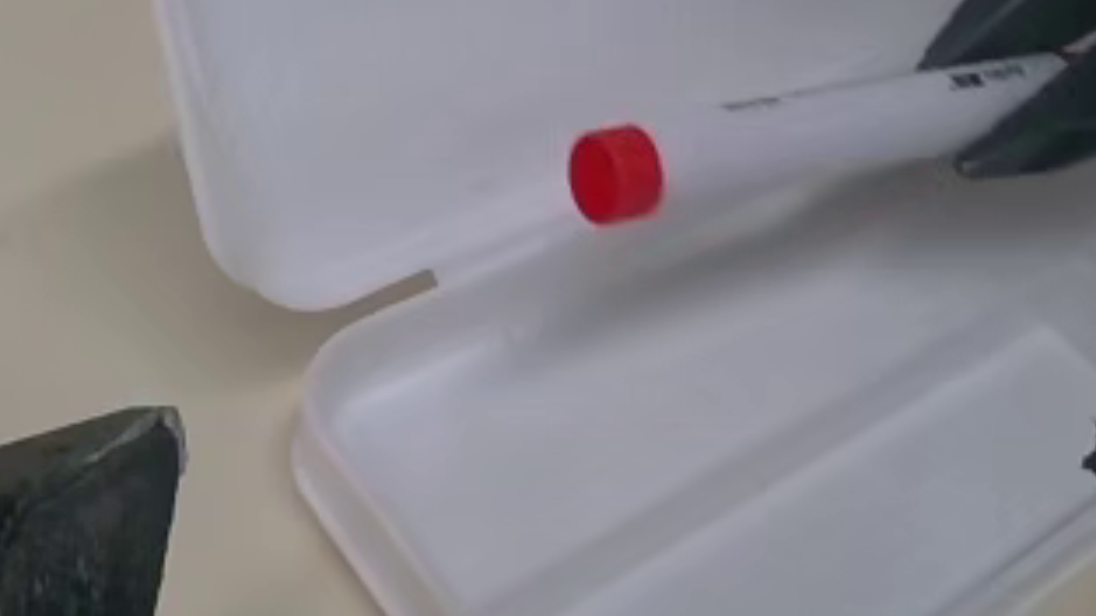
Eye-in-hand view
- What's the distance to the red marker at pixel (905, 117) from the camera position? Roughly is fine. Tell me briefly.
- The estimated depth of the red marker at pixel (905, 117) from the camera is 22 centimeters.
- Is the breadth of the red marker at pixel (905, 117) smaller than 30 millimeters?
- Yes.
